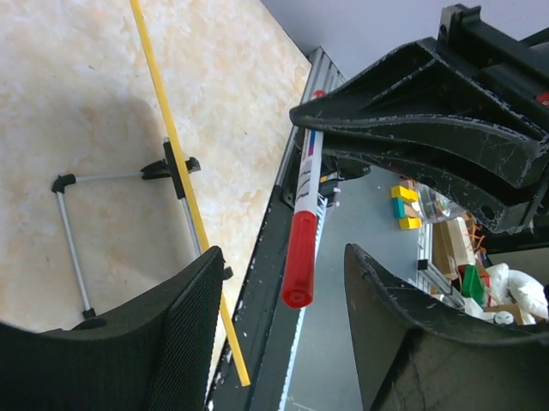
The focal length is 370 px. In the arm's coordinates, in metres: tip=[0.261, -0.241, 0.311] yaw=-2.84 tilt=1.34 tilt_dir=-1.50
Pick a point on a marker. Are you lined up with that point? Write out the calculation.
Marker: pixel (297, 293)
Going straight down, the gripper lands at: (284, 253)
Offset right in the picture: about 0.003 m
Offset up in the picture: about -0.016 m
Picture right, in the arm's axes = (cos(yaw), sin(yaw)) = (cos(-2.84), sin(-2.84)) = (-0.955, -0.297)
Picture up, in the arm's axes = (-sin(yaw), cos(yaw)) = (0.297, -0.955)
Move = offset right * picture right + offset up * picture up = 0.003 * (-0.955, -0.297) + (-0.016) * (0.297, -0.955) = (-0.008, 0.014) m
Target = tip + move = (0.261, -0.241) + (-0.008, 0.014) = (0.253, -0.227) m
Length of the move = sqrt((-0.008)^2 + 0.014^2) = 0.016 m
Lined up (within 0.02 m)? 0.016 < 0.02, so yes
